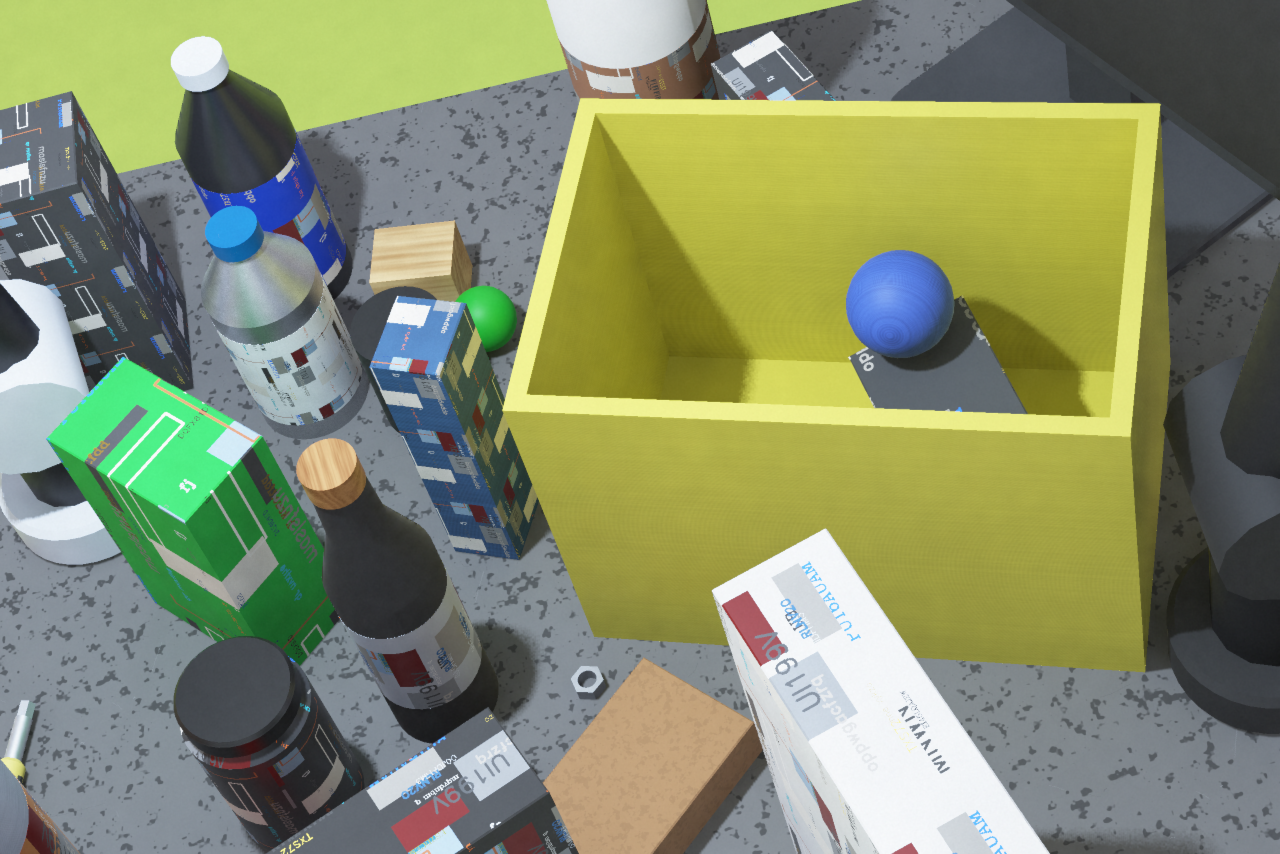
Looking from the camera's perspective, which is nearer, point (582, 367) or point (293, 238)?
point (582, 367)

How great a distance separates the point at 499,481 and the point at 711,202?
19.2 centimetres

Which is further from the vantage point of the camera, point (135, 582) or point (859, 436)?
point (135, 582)

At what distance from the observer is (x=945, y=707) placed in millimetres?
1034

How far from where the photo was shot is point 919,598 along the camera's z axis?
1329 mm

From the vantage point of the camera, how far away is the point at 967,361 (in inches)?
53.49

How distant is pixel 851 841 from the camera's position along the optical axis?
3.502 ft

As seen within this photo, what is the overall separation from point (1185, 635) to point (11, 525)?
27.45 inches

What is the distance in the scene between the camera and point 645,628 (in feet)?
4.62

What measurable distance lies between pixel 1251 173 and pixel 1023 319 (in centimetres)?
14.8

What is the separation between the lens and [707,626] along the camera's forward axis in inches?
54.91

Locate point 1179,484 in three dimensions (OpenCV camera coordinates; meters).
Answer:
(0.295, 0.031, 1.412)

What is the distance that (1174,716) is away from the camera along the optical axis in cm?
133.4

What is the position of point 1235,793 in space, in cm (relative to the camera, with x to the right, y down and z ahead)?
(30.1, 18.5, 130.3)

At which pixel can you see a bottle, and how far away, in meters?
(252, 157), 1.488 meters

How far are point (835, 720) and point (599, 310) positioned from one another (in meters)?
0.39

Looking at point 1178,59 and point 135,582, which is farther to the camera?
point 135,582

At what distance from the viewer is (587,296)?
1.35 meters
